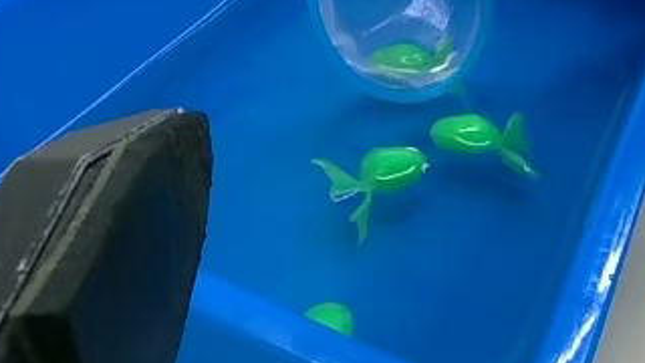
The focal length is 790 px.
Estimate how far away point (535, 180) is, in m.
0.27
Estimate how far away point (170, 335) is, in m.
0.08
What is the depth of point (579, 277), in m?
0.16
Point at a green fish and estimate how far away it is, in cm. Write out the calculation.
Location: (388, 168)
Edge pixels: (337, 200), (416, 148)
Apparent size = sqrt((416 - 337)^2 + (200 - 148)^2) = 95 px
Actual size ≈ 3.1 cm
Depth = focal length * actual size / apparent size = 790 * 3.1 / 95 = 25.8 cm
